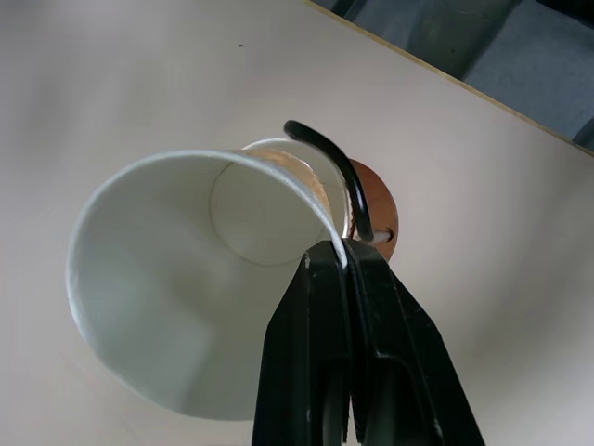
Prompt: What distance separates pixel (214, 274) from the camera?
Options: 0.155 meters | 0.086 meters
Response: 0.155 meters

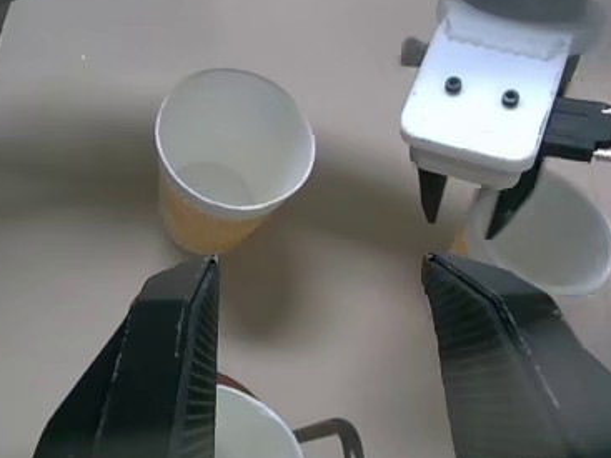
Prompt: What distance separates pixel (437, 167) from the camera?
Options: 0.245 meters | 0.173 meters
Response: 0.245 meters

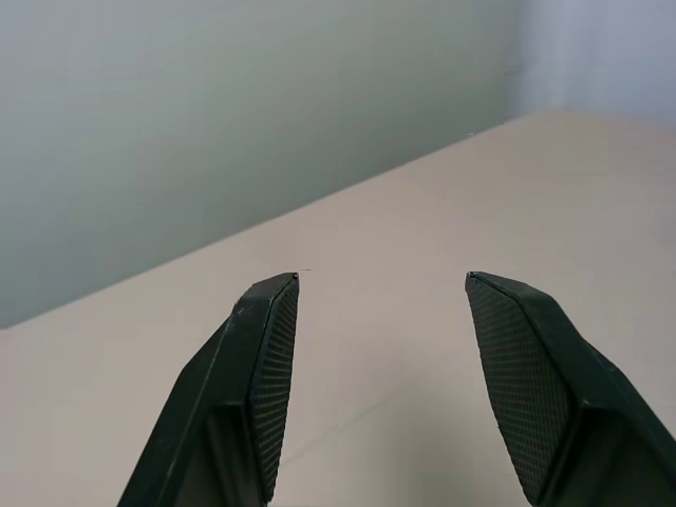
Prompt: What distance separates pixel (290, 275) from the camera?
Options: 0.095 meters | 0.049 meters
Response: 0.095 meters

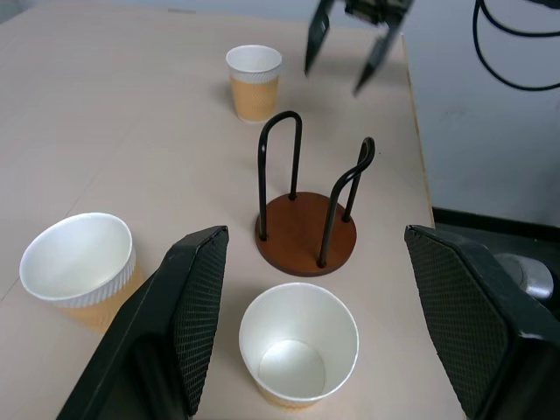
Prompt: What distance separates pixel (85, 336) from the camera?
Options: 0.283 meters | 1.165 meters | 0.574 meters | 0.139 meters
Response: 0.283 meters

